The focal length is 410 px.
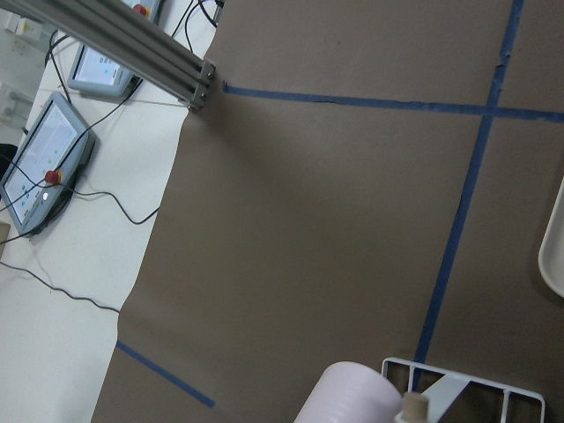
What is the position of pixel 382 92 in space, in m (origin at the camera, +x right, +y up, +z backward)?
(0.112, 0.136, -0.456)

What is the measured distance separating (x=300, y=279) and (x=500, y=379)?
0.213 metres

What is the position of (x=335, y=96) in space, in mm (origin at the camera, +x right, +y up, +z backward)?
(63, 139, -486)

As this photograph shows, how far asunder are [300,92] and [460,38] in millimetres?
187

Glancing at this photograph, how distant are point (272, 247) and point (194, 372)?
0.189 meters

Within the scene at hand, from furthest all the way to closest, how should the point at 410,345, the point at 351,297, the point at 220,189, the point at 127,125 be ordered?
the point at 127,125 > the point at 220,189 > the point at 351,297 > the point at 410,345

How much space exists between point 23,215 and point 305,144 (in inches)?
30.84

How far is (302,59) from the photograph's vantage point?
1.713 ft

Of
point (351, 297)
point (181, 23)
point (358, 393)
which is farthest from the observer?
point (181, 23)

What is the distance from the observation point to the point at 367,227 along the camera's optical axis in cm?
43.6

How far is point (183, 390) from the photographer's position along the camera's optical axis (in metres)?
0.517

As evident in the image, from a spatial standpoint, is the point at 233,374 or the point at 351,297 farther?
the point at 233,374

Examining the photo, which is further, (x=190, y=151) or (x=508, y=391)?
(x=190, y=151)

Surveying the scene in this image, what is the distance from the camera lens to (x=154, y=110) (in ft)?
2.720

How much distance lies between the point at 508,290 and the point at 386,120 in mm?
209

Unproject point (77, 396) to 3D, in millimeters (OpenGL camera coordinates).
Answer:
(-390, -347, -776)

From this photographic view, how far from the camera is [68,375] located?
2.631ft

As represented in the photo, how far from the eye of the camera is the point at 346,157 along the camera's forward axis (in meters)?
0.464

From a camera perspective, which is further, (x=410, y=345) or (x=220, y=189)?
(x=220, y=189)

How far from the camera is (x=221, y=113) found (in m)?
0.577

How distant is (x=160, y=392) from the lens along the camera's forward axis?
1.761ft

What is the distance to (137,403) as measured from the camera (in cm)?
55.5

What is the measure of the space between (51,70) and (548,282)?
1.164 meters
